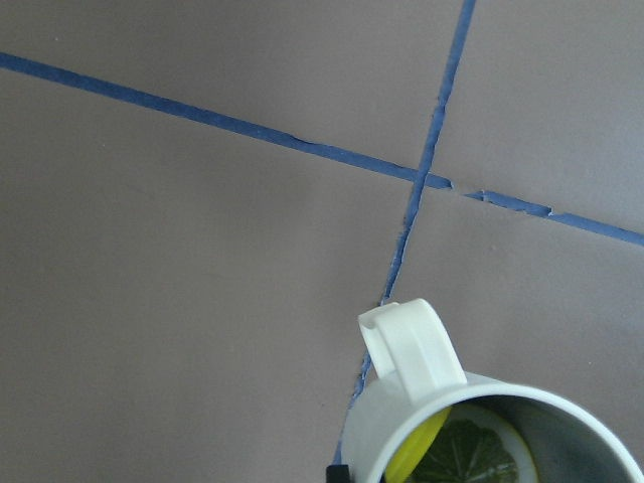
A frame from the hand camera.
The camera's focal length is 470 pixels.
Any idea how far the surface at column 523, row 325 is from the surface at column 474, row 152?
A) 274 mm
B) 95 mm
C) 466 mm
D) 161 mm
D
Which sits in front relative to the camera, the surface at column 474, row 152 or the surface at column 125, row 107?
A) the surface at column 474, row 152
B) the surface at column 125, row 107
B
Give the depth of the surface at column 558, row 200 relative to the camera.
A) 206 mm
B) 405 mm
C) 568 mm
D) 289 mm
B
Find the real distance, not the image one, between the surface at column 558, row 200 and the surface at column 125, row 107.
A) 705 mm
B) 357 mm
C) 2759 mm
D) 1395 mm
B
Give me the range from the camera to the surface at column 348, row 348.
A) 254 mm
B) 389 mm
B
